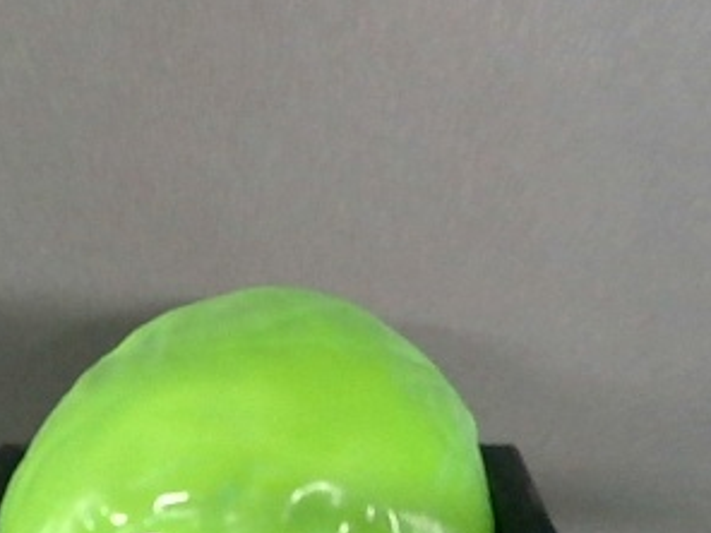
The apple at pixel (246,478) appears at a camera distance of 12 cm.
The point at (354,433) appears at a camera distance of 12 cm.
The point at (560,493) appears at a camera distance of 21 cm.
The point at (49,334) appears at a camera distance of 19 cm.
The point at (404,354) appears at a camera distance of 14 cm.
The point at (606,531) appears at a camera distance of 21 cm.
